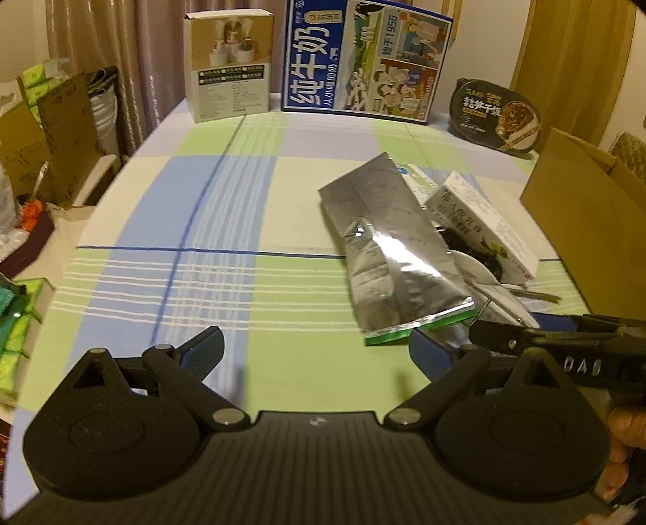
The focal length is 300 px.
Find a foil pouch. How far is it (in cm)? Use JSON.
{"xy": [407, 283], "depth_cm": 20.6}
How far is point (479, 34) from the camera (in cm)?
60.8
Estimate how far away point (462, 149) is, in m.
0.469
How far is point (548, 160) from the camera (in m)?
0.304
